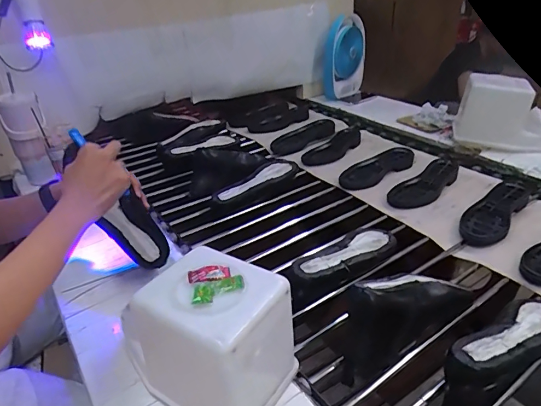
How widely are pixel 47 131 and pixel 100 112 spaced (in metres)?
0.291

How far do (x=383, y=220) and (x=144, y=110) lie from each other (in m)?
0.917

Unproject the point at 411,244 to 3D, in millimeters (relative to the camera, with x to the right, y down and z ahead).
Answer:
(298, 87, 885)

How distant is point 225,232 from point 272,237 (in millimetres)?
114

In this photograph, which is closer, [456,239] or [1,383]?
[1,383]

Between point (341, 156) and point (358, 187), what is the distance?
20.3 centimetres

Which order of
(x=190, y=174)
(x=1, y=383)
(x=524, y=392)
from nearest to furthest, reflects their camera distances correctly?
(x=1, y=383) → (x=524, y=392) → (x=190, y=174)

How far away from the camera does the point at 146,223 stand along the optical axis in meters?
0.742

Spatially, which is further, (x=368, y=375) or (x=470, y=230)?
(x=470, y=230)

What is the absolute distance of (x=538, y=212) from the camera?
0.955 m

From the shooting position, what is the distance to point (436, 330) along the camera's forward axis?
25.78 inches

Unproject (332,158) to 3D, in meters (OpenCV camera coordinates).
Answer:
(0.186, -0.135, 1.264)

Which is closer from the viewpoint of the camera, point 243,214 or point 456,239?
point 456,239

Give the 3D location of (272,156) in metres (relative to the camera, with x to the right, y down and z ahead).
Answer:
(0.007, -0.151, 1.350)

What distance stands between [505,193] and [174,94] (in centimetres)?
105.7

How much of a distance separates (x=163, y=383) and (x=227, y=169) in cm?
67.5

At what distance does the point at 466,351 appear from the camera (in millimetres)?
543

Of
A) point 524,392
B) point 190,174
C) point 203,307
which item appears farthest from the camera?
point 190,174

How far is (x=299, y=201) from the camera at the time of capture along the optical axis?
1.066 m

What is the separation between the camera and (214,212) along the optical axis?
1009 mm

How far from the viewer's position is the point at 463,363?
532 millimetres

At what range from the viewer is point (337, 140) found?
4.453 feet

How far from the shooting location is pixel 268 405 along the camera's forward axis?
52.0 cm
